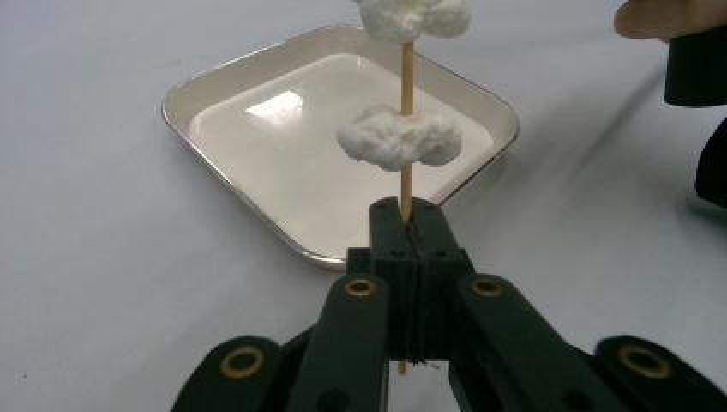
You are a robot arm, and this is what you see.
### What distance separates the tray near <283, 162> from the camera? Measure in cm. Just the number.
19.2

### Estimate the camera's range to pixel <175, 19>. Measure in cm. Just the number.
28.1

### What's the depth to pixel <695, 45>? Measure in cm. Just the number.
13.4

